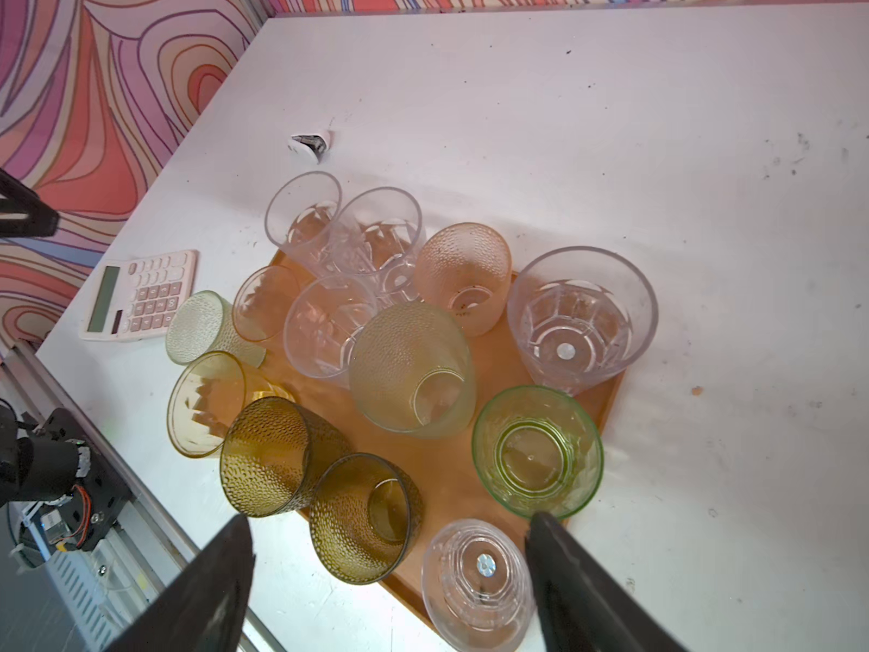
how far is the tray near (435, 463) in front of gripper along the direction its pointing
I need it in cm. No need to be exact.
16 centimeters
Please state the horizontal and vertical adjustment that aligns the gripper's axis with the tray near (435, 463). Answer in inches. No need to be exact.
2 inches to the right, 6 inches down
